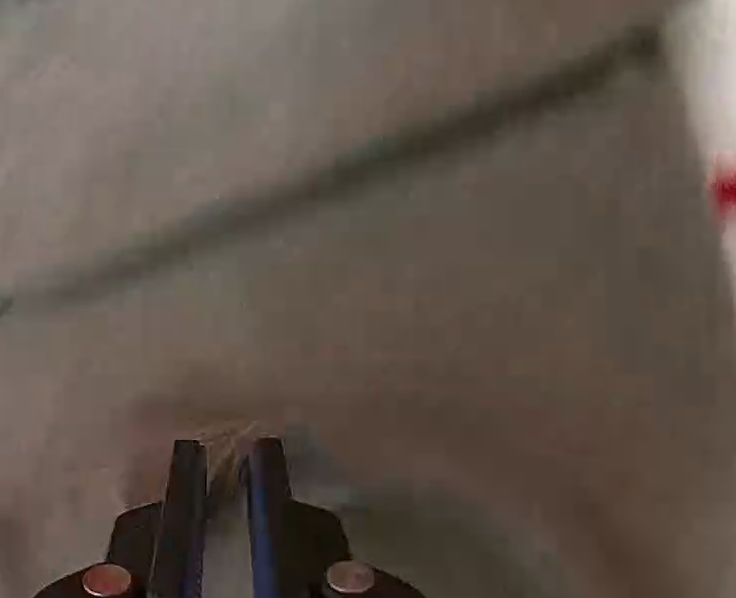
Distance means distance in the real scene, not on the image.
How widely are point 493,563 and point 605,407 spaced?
0.127ft

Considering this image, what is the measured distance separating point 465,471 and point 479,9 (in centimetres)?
10.6

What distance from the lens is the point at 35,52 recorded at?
0.25 meters

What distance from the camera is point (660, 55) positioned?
0.11 meters

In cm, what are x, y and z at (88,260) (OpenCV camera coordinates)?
(-10.4, -1.5, 21.3)

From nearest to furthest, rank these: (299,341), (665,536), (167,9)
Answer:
(665,536) → (299,341) → (167,9)

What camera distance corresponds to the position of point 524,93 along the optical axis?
0.13 meters

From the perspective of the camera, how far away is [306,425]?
0.500 ft

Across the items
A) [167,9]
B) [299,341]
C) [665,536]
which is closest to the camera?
[665,536]

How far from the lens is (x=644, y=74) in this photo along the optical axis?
11.7 cm

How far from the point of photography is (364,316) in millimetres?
151

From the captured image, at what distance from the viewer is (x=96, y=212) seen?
0.21 meters

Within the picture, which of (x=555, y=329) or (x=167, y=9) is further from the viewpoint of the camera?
(x=167, y=9)

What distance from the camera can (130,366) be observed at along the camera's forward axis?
0.20 meters

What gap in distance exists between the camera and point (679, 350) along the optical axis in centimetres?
11.0

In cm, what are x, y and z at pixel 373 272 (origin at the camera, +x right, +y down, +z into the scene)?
(0.1, -0.6, 15.1)

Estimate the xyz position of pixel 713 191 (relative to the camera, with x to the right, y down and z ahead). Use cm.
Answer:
(7.0, -2.0, 10.7)

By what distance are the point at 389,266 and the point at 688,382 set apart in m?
0.07

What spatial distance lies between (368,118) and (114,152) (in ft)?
0.37

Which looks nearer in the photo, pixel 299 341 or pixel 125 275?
pixel 299 341

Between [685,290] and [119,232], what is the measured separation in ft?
0.59

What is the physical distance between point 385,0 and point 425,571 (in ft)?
0.46

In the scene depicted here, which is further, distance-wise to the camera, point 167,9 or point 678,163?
point 167,9
